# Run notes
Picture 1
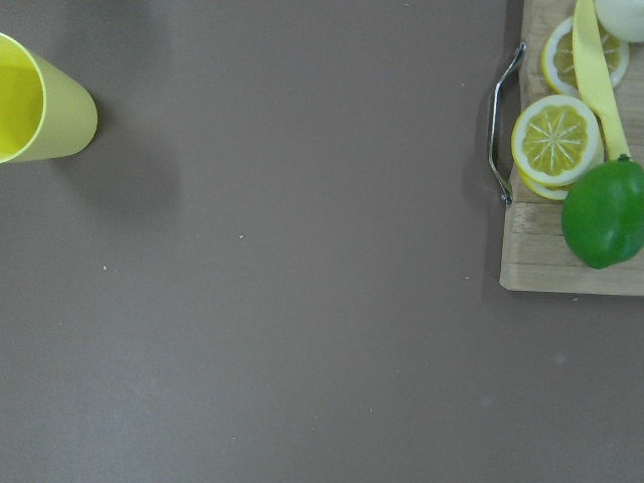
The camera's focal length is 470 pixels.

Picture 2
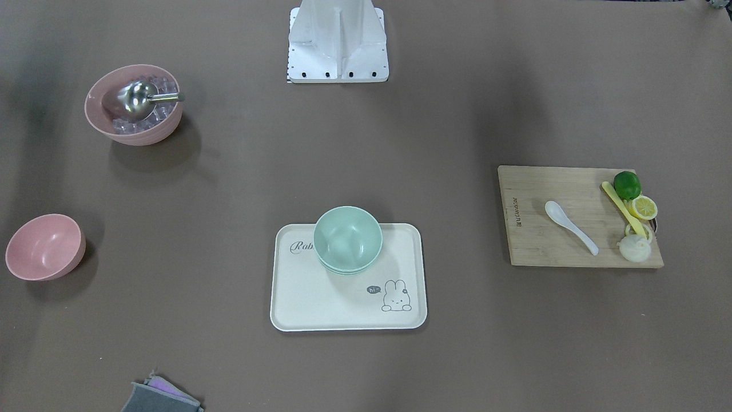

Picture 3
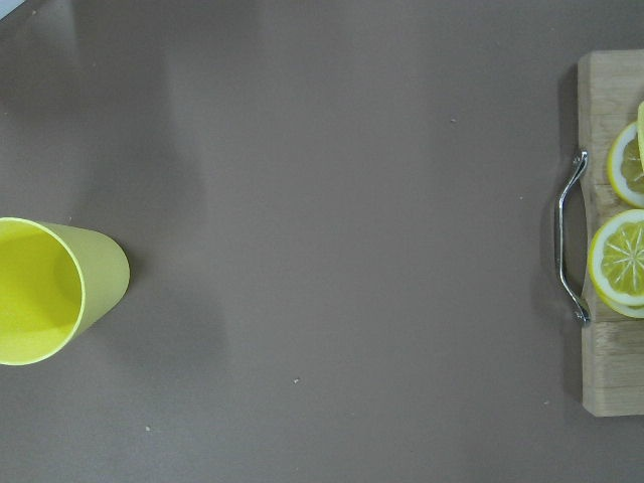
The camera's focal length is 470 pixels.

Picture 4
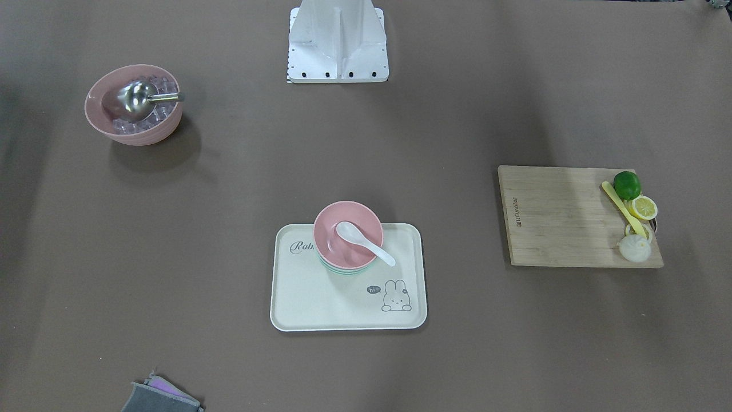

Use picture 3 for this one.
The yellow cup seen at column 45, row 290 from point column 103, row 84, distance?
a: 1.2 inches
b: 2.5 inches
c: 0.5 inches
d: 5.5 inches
d
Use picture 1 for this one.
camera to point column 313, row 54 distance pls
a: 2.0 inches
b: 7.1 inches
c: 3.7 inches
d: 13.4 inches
d
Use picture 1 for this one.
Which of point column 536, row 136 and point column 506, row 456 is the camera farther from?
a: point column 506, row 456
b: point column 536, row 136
a
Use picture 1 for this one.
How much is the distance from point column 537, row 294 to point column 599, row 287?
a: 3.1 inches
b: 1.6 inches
b
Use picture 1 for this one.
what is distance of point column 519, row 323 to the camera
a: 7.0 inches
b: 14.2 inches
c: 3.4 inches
b
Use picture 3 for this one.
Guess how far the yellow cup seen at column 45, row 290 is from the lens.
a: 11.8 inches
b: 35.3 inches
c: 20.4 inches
a
